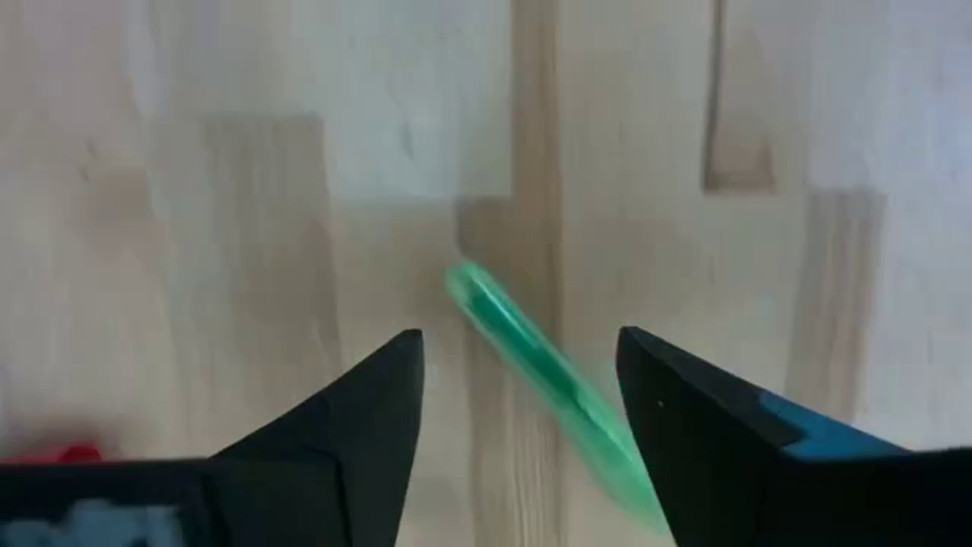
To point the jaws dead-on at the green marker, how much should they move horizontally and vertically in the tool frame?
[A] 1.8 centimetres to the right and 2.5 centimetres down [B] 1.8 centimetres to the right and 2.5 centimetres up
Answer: A
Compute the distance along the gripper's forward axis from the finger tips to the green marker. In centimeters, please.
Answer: 0.6 centimetres
